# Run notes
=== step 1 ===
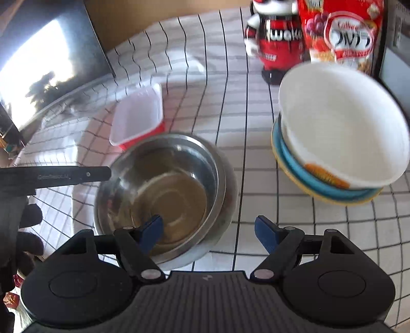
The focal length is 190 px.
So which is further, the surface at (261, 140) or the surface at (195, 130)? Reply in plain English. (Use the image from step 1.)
Looks like the surface at (195, 130).
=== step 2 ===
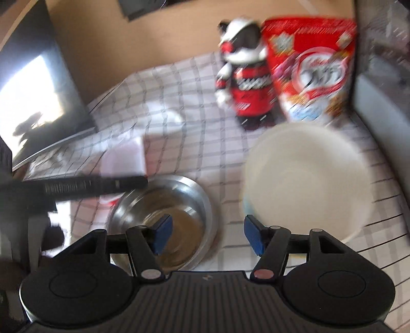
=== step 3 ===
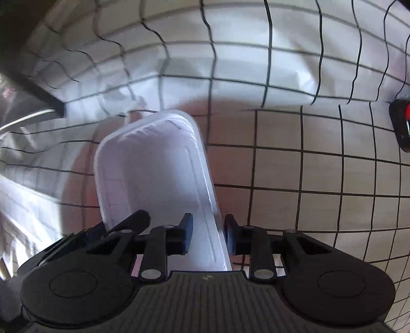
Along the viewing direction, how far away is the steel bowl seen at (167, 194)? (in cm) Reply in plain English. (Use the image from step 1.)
The camera is 27 cm from the steel bowl seen at (167, 194).
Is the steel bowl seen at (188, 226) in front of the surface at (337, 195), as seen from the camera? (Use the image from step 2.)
no
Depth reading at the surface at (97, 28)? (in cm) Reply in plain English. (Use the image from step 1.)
Approximately 36 cm.
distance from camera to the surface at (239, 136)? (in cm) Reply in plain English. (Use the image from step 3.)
Depth: 18 cm.
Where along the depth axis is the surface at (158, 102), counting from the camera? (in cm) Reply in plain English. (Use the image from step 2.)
Depth: 44 cm.
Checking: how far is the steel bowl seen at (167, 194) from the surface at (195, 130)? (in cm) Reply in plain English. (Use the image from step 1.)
approx 14 cm
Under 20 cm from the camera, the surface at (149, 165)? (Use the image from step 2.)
no
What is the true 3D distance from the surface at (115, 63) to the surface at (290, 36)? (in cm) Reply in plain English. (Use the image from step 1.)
Just about 45 cm.
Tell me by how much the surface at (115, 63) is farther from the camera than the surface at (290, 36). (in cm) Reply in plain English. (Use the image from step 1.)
It's 17 cm farther away.
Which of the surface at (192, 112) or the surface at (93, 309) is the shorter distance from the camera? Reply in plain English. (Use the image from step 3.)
The surface at (93, 309) is in front.
